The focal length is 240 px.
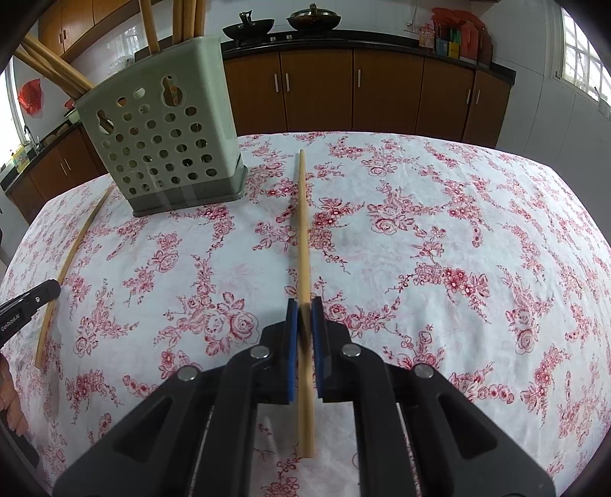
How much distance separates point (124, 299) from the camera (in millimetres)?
135

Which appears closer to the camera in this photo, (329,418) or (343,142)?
(329,418)

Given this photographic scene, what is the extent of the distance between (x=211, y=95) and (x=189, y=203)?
0.102 m

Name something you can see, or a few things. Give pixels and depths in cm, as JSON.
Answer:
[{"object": "tablecloth", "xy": [458, 249], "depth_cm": 15.0}, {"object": "holder", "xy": [160, 145], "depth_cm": 14.7}]

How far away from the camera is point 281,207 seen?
7.39 inches

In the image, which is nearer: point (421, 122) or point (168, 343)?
point (168, 343)

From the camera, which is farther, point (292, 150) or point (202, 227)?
point (292, 150)

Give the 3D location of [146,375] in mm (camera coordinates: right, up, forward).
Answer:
(-95, -75, 102)

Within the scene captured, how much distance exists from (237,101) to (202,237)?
1.215 meters

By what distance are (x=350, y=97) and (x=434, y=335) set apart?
1301mm

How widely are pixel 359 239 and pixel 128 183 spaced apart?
21.2 cm

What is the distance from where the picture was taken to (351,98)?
106.4cm

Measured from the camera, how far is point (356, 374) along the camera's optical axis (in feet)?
0.211

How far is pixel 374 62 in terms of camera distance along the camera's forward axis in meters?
0.895

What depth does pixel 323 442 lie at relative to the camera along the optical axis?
3.24 inches

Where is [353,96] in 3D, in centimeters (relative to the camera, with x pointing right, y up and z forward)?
(26.6, 82.9, 105.9)

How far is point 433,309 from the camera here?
12.2 centimetres

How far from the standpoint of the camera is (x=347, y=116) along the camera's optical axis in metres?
1.153
